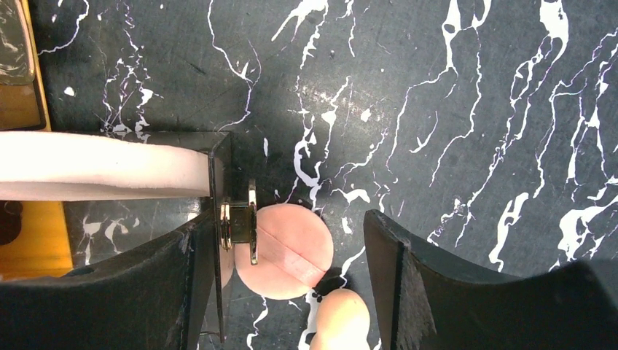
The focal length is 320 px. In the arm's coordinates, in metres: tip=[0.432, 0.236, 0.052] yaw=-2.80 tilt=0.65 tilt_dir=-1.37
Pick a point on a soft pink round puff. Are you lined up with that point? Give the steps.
Soft pink round puff: pixel (294, 238)
Going straight down, the gripper lands at: (288, 193)
Error right in the image ≈ 0.003 m
Error up in the image ≈ -0.025 m
Image right, in the arm's axes = (cos(yaw), sin(yaw)) = (cos(-2.80), sin(-2.80)) = (-0.942, -0.335)
Image up, in the arm's axes = (-sin(yaw), cos(yaw)) = (0.335, -0.942)
Move = error right * image right + error up * image up = 0.003 * (-0.942, -0.335) + (-0.025) * (0.335, -0.942) = (-0.011, 0.023) m
Target = tip + move = (0.432, 0.236) + (-0.011, 0.023) = (0.421, 0.259) m
Distance to move = sqrt((-0.011)^2 + 0.023^2) = 0.025 m
Lined up (within 0.02 m)? 0.025 >= 0.02, so no
